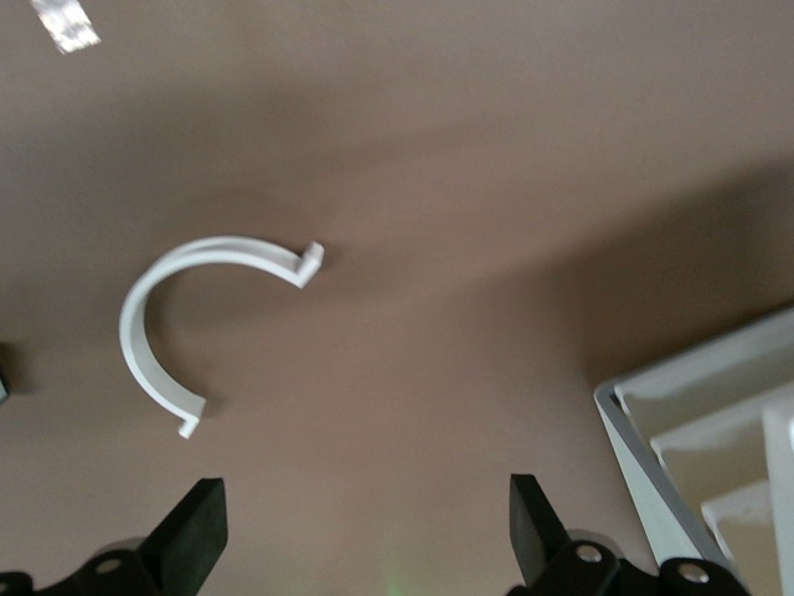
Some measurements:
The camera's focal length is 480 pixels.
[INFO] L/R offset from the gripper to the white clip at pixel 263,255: 8.4 centimetres left
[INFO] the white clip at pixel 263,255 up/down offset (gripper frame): 8.0 centimetres up
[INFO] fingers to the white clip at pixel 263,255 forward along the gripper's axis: 17.4 centimetres
